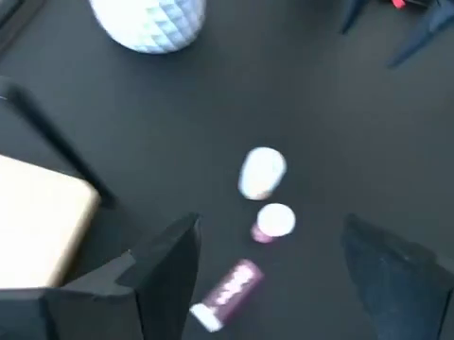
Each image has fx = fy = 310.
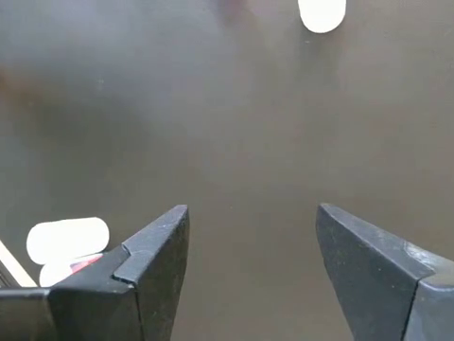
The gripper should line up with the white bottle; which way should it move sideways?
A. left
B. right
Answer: B. right
